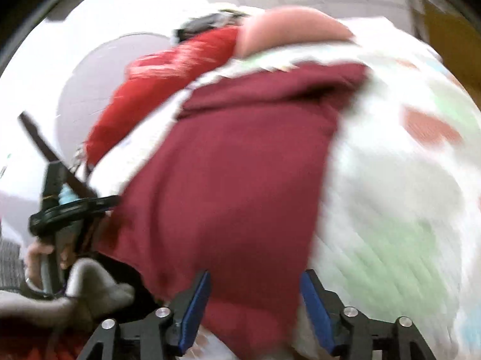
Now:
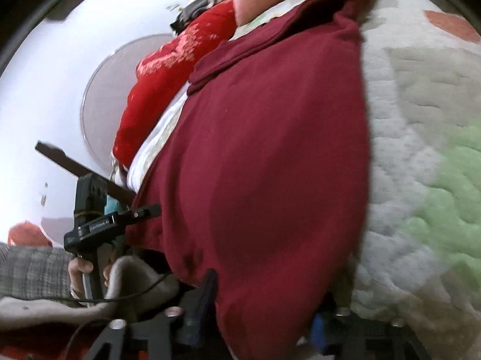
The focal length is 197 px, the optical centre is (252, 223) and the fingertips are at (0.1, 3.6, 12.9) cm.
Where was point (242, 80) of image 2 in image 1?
[233, 130]
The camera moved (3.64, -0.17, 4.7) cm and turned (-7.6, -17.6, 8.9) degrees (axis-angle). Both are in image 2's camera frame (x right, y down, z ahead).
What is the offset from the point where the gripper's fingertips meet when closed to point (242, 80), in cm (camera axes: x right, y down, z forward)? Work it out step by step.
Match in image 1: (233, 130)
Lens distortion: large, but it mostly cancels out here
Corrected for the turn = (233, 130) rotated by (7.6, 17.6, -8.9) degrees = (277, 95)
Shift in x = 277 - 242 = 35 px
Pixels from centre = 277 - 252 = 25 px
Depth = (focal length × move right - pixels from centre × move ahead) / shift = (197 × 3.64 - 25 × 4.7) / 35 = (717.08 - 117.5) / 35 = 599.58 / 35 = 17.1 cm
Right of the camera ≈ -1.0 cm
Down from the camera ≈ -15.5 cm
Offset = (right, down, depth) - fingertips = (-1.0, -15.5, 17.1) - (0.1, 3.6, 12.9) = (-1.1, -19.1, 4.2) cm
If I closed now, would that point be between the fingertips? no
